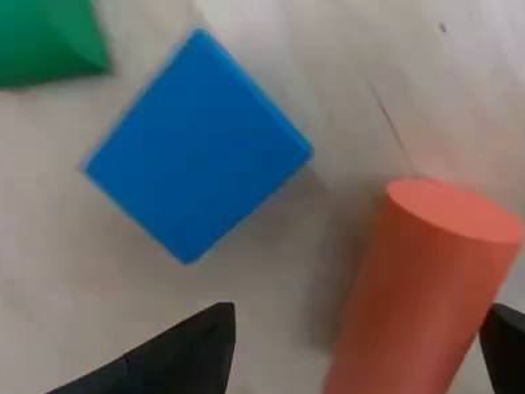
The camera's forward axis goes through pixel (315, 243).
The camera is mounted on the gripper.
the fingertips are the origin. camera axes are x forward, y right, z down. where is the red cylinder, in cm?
[-3.5, 1.1, -1.6]

